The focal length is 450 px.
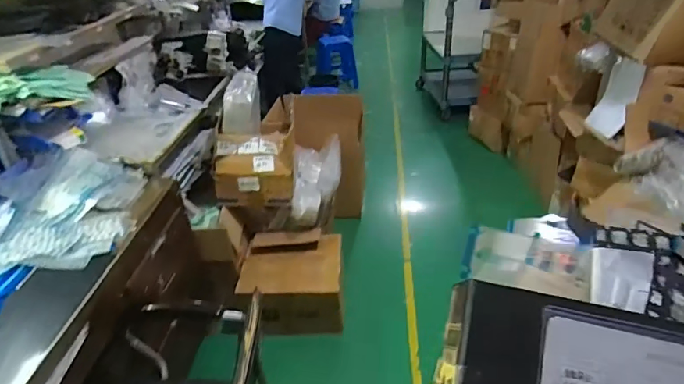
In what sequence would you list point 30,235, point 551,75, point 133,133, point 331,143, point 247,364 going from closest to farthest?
point 247,364
point 30,235
point 133,133
point 331,143
point 551,75

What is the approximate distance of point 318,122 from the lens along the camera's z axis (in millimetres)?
2597

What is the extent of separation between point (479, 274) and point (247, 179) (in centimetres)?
148.5

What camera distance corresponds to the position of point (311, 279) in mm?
1772

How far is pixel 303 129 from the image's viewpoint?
2.617m

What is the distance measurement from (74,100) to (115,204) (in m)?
0.392

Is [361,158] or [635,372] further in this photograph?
[361,158]

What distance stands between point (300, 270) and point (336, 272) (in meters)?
0.151

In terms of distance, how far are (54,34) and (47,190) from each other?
2.043 feet

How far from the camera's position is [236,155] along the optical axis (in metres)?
1.789

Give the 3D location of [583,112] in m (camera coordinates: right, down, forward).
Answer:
(1.150, -0.381, 2.129)

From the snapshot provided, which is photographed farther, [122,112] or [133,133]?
[122,112]

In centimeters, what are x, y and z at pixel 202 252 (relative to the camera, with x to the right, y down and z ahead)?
(-51.7, 22.4, 165.8)

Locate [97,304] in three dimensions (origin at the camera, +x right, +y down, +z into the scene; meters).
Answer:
(-0.592, 0.274, 1.085)

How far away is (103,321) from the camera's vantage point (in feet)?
3.636

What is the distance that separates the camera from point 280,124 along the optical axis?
229.6 cm

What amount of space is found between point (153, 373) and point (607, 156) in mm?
2022

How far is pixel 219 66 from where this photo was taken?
92.09 inches

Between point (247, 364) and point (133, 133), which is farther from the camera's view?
point (133, 133)

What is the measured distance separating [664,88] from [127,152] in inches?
75.55

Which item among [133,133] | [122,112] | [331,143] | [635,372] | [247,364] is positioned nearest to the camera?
[635,372]

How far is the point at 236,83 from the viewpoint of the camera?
2040 mm

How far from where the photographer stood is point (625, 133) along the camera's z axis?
172.7 cm
